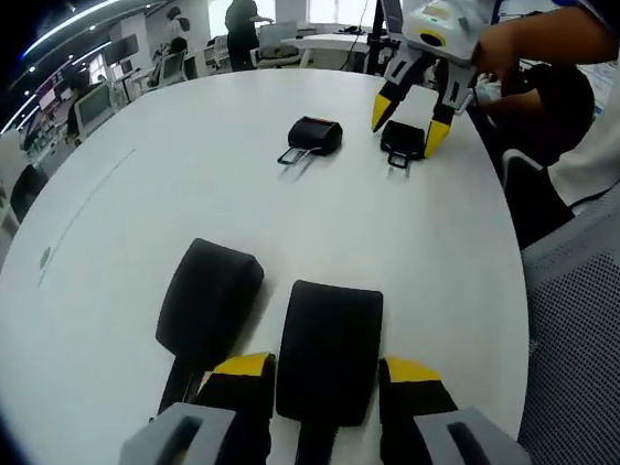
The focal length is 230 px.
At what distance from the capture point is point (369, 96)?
359mm

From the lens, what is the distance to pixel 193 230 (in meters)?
0.179

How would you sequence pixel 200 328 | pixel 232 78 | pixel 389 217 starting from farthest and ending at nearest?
pixel 232 78 → pixel 389 217 → pixel 200 328

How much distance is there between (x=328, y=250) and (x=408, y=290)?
0.063 metres

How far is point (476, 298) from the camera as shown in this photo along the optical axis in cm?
13.8

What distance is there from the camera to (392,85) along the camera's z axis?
22.7cm

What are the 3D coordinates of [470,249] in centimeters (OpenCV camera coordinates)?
(13.6, 1.3, 16.4)

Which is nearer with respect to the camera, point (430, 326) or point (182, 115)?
point (430, 326)

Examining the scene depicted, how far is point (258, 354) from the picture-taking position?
10.1cm

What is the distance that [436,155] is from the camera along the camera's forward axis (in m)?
0.245

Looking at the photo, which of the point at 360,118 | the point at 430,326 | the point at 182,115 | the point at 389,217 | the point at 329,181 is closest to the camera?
the point at 430,326

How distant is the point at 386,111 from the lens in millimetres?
243

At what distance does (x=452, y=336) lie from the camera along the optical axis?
0.403 feet

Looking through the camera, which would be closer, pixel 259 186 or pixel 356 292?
pixel 356 292

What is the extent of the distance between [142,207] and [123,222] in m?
0.029

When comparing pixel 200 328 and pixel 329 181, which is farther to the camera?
pixel 329 181

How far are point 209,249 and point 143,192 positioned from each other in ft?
0.536

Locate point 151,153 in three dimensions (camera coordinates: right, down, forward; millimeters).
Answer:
(-229, -117, 268)

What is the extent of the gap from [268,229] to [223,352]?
0.316ft

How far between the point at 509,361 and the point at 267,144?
1.023 ft

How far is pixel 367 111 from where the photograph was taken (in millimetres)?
312

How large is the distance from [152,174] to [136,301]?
0.166m

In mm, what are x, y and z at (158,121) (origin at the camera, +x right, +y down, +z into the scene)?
(-295, -218, 345)
